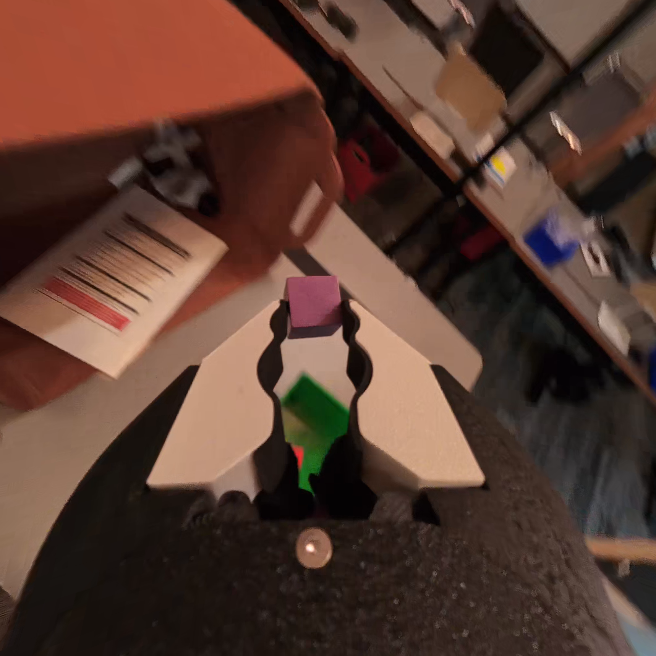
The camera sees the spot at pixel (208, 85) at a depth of 0.26 meters.
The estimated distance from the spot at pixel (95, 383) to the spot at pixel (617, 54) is 7.54 meters.
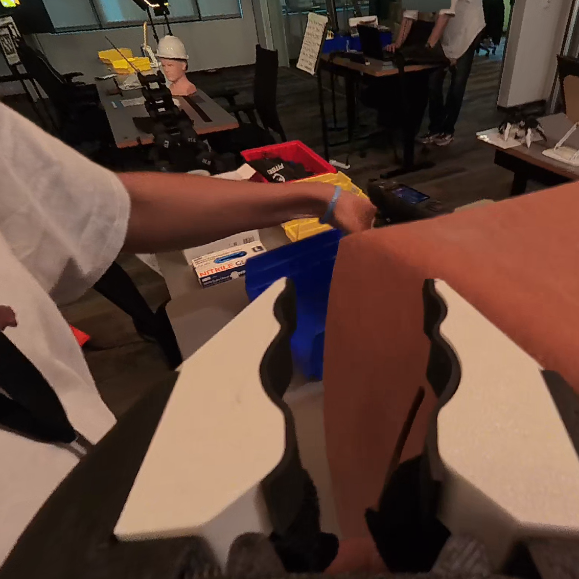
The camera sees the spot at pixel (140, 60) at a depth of 4.69 meters.
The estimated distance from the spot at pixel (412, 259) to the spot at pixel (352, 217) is 0.34 meters.
